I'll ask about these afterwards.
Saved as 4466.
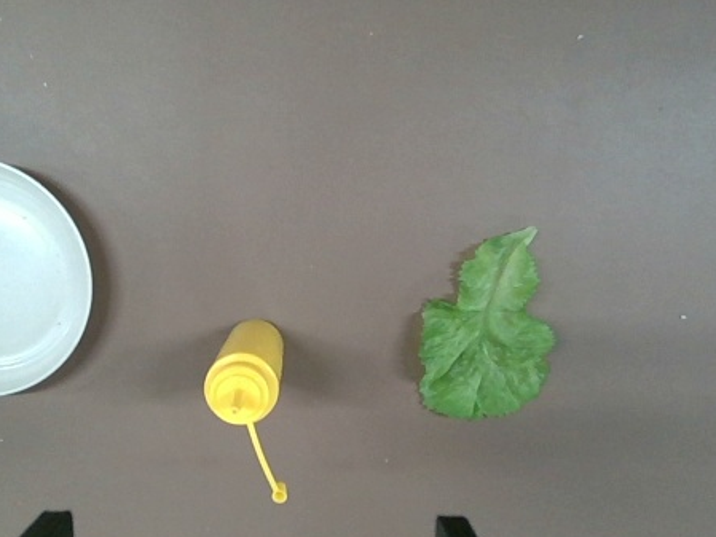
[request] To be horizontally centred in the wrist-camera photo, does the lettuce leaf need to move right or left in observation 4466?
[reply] left
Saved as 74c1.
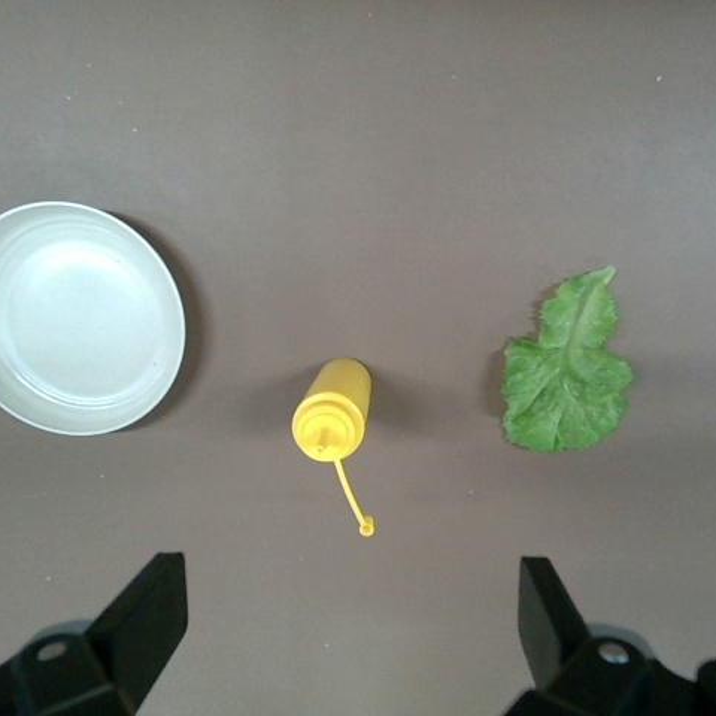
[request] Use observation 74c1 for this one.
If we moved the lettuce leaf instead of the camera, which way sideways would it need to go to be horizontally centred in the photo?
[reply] left
